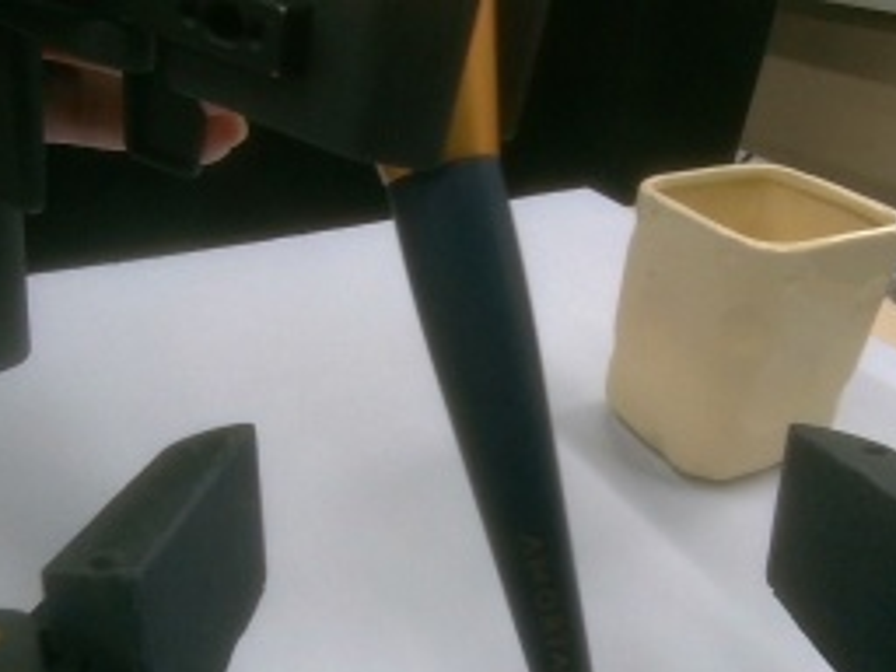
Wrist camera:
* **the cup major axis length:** 13.7 centimetres.
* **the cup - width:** 9.8 centimetres.
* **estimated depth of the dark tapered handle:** 11.2 centimetres.
